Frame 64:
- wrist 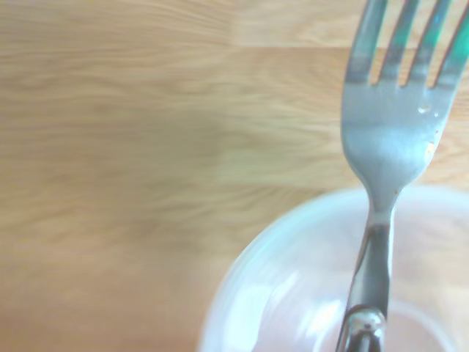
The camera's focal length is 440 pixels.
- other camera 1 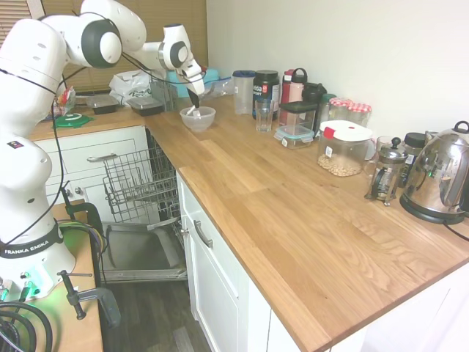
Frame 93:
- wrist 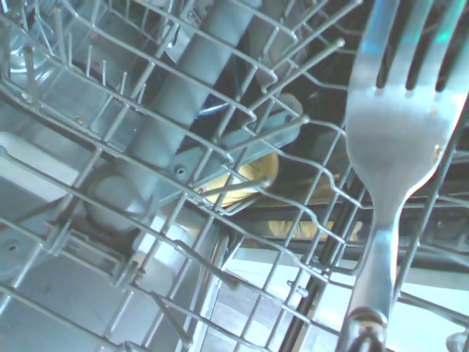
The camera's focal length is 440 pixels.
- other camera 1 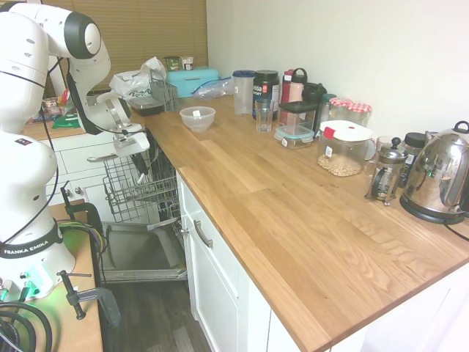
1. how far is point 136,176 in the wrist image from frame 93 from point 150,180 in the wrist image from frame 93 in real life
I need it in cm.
Approximately 1.0 centimeters.
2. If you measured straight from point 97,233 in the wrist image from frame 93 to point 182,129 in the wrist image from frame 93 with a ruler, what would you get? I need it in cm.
About 8.5 centimeters apart.
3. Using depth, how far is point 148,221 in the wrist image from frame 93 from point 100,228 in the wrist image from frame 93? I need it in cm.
approx 3.1 centimeters
